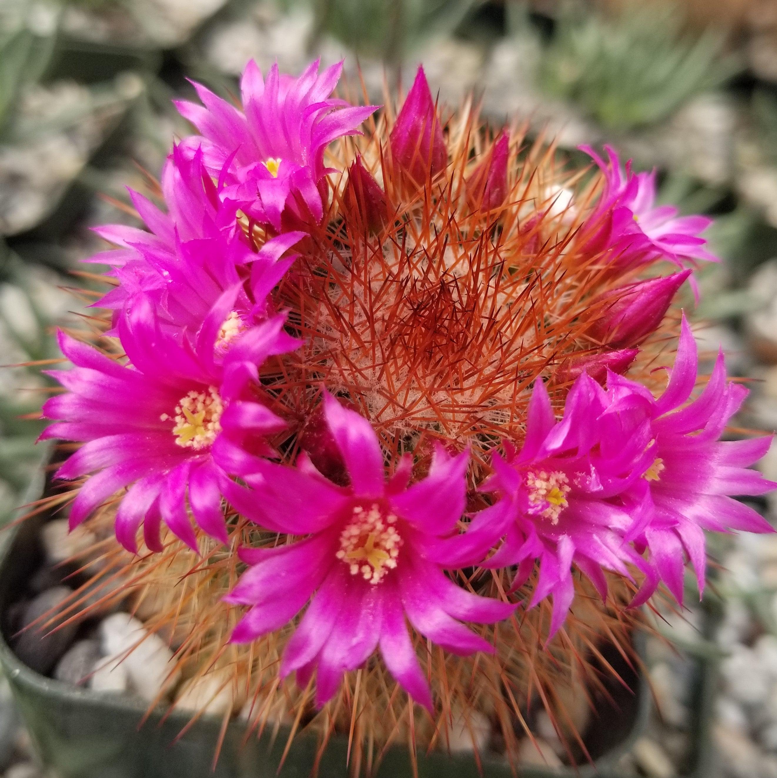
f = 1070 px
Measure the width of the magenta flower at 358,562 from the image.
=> 1.0 in
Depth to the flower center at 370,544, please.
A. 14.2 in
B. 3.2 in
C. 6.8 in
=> B
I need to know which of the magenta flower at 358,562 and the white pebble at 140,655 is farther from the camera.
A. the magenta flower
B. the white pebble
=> B
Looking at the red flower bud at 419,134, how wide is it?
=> 0.2 in
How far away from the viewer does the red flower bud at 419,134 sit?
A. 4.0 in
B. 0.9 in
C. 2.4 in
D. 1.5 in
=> A
